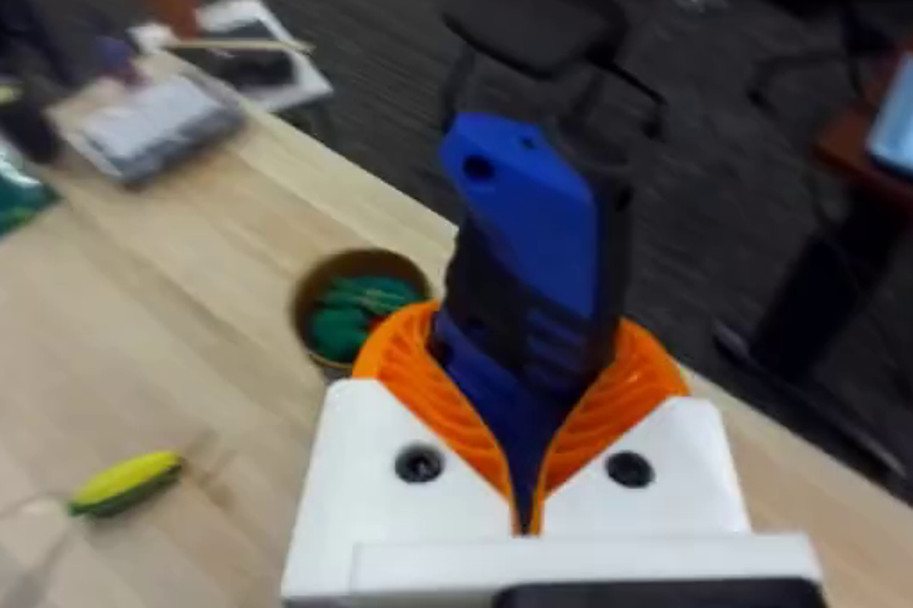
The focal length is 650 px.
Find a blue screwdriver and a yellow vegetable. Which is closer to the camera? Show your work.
Blue screwdriver: at (522, 235), depth ≈ 15.5 cm
Yellow vegetable: at (127, 482), depth ≈ 57.7 cm
Compare the depths: 15.5 < 57.7
Answer: blue screwdriver
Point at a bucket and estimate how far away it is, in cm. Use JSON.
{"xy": [321, 272], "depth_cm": 66.2}
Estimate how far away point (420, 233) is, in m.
0.81
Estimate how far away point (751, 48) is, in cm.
276.5
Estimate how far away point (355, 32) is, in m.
2.67
